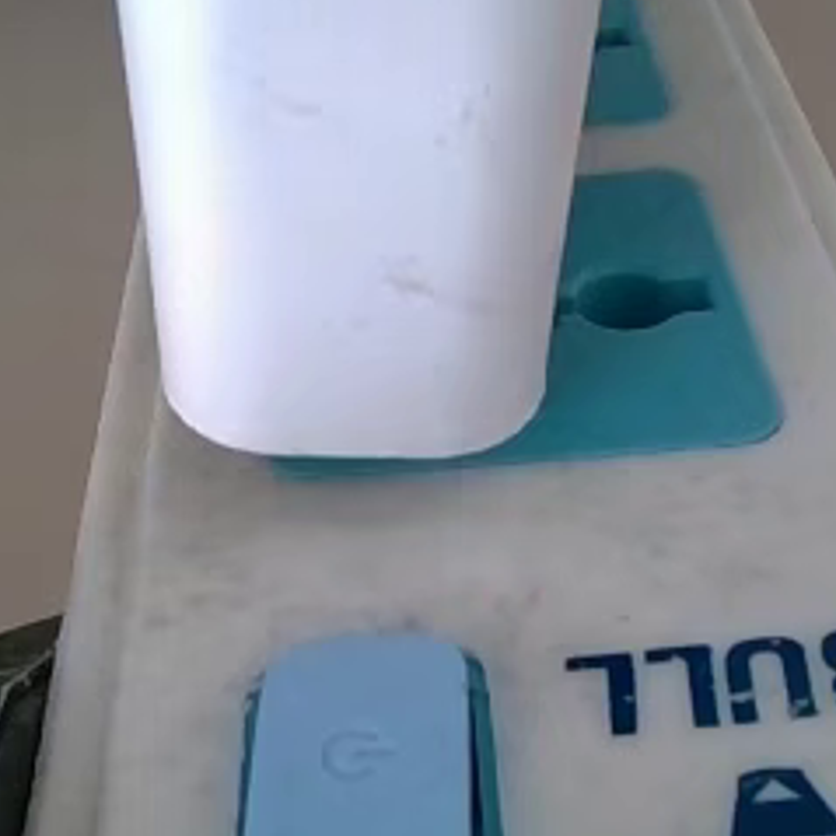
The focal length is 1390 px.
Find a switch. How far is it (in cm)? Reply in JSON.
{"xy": [351, 806], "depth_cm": 6.7}
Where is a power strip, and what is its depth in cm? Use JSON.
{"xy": [718, 746], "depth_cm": 7.3}
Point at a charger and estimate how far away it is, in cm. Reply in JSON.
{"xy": [351, 78], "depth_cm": 6.9}
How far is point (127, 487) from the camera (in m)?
0.09
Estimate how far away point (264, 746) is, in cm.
7.0
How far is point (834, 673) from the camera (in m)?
0.07
